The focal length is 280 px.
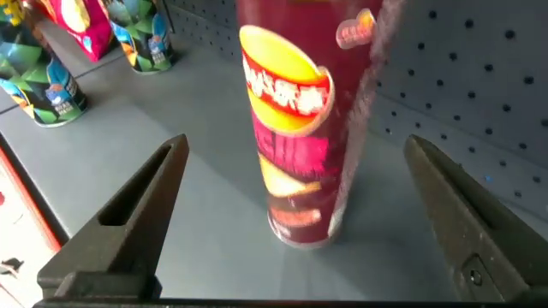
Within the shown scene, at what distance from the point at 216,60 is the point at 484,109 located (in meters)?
0.345

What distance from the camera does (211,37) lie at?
41.2cm

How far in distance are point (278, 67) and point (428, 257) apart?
21.1cm

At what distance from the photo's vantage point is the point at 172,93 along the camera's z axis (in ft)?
1.225

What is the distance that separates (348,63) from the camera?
0.312ft

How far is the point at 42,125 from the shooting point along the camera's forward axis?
338 mm

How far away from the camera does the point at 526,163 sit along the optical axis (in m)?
0.224

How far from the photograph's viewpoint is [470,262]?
7.8 centimetres

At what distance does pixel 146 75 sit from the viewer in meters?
0.402

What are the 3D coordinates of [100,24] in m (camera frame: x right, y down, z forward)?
(-0.266, -0.203, 0.427)

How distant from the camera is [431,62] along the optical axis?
22.6 cm

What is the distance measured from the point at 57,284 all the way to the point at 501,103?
0.887 ft

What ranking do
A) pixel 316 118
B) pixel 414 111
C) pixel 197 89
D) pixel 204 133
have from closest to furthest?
pixel 316 118, pixel 414 111, pixel 204 133, pixel 197 89

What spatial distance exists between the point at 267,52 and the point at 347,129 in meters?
0.052

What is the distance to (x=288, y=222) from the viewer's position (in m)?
0.198

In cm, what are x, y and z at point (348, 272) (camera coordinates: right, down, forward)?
(5.9, 9.1, 21.8)

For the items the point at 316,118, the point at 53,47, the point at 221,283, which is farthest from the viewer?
the point at 53,47

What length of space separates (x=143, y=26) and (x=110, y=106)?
110 millimetres

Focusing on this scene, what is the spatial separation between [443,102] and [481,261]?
200 millimetres

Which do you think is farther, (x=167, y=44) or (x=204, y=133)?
(x=167, y=44)

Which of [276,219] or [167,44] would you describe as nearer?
[276,219]

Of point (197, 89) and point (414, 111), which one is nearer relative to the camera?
point (414, 111)

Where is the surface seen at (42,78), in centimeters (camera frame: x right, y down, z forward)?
(-25.0, -8.4, 30.0)
